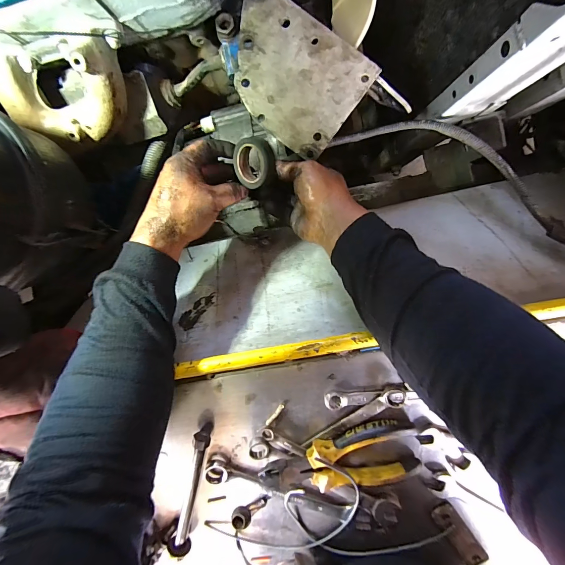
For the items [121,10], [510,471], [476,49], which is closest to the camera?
[510,471]

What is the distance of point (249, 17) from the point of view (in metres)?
0.38

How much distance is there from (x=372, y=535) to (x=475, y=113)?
514 millimetres

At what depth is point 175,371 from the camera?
0.33 m

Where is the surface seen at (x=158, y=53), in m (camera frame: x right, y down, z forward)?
(-0.176, -0.327, 0.437)

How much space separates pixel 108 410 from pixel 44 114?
400 mm

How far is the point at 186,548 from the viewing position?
356 millimetres

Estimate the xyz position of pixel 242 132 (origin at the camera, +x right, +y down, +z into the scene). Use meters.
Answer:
(-0.061, -0.228, 0.468)

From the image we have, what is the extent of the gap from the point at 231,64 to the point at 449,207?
1.169ft

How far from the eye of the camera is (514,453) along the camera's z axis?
7.91 inches

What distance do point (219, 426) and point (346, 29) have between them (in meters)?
0.53

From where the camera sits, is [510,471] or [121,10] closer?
[510,471]

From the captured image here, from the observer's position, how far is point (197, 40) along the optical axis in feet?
1.41

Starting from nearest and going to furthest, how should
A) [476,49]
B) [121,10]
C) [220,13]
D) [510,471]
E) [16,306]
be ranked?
1. [510,471]
2. [16,306]
3. [476,49]
4. [121,10]
5. [220,13]

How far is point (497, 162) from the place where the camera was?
361 mm

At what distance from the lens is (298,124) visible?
39.4 cm

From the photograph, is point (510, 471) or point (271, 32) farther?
point (271, 32)

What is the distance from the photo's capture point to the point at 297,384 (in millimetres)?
335

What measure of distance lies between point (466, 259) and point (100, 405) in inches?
15.91

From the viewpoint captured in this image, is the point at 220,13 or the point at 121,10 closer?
the point at 121,10

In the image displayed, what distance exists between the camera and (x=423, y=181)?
0.57 meters

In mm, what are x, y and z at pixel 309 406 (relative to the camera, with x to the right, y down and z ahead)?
(28, 128, 337)

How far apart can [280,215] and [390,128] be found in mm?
190
